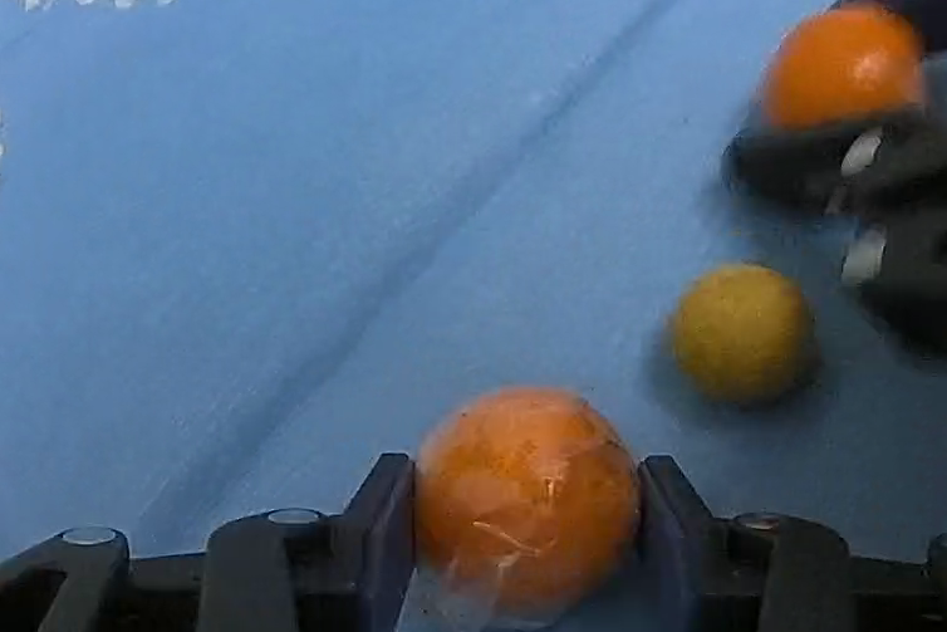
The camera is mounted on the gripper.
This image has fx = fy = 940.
Prompt: Should a centred tool travel away from or towards the left side of the frame to grab the orange at pixel <849, 60>?
Response: away from

Prompt: Reading the image from its top edge downward, does the small yellow fruit at pixel <745, 344> come before the orange at pixel <849, 60>?
Response: no

